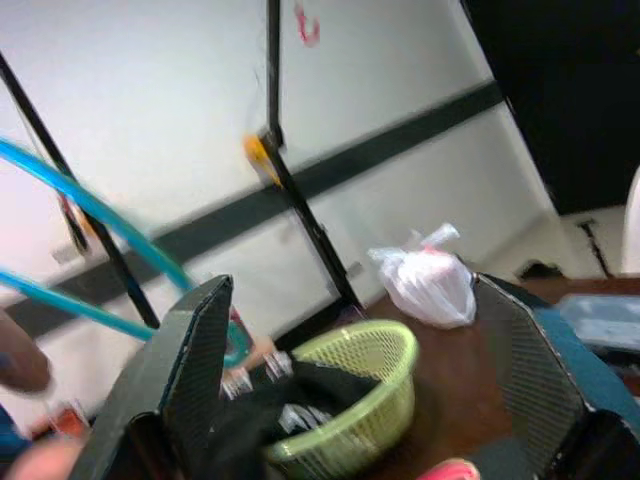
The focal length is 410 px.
point-to-point distance the surface at (277,451)–the surface at (170,414):
45cm
dist the surface at (460,323) to the surface at (416,295):
10cm
distance from the surface at (634,223) to the surface at (2,437):
164cm
the surface at (634,223) depth from viewpoint:
102cm
the surface at (170,414) vs the surface at (416,295) nearer:
The surface at (170,414)
the surface at (329,439) distance to camera:
45cm
the surface at (2,437) vs the surface at (460,323) farther:
The surface at (2,437)
